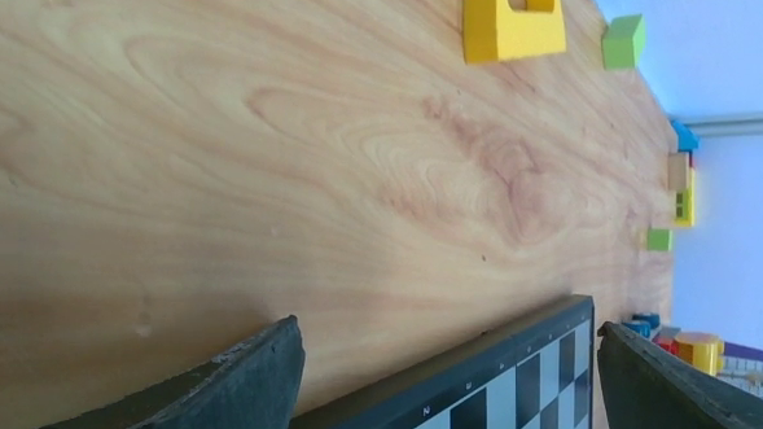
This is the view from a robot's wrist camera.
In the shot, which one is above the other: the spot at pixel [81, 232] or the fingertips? The spot at pixel [81, 232].
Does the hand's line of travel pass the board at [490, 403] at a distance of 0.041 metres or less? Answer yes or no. No.
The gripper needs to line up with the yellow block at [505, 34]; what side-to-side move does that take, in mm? Right: 23 millimetres.
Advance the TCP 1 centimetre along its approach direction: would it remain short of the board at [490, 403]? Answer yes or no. Yes.
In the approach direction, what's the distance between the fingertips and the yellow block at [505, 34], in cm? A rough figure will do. ~15 centimetres.
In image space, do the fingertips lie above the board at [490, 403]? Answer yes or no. Yes.
